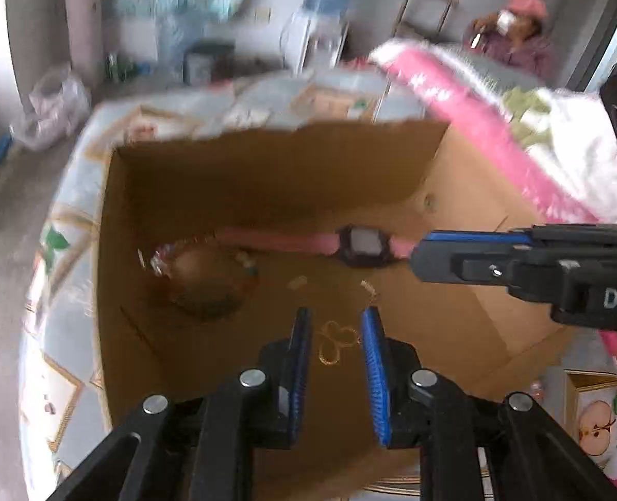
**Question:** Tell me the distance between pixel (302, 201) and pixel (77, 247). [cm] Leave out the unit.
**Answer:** 22.1

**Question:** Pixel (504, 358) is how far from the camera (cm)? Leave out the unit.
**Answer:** 24.0

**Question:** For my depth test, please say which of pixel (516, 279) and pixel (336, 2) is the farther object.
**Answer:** pixel (336, 2)

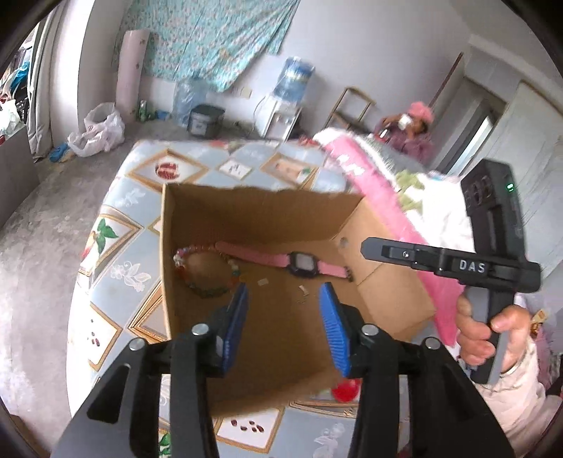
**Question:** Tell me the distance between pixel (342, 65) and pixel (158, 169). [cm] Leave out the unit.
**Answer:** 190.4

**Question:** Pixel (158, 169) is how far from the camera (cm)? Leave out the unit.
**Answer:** 35.7

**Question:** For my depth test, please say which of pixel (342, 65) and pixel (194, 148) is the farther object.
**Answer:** pixel (342, 65)

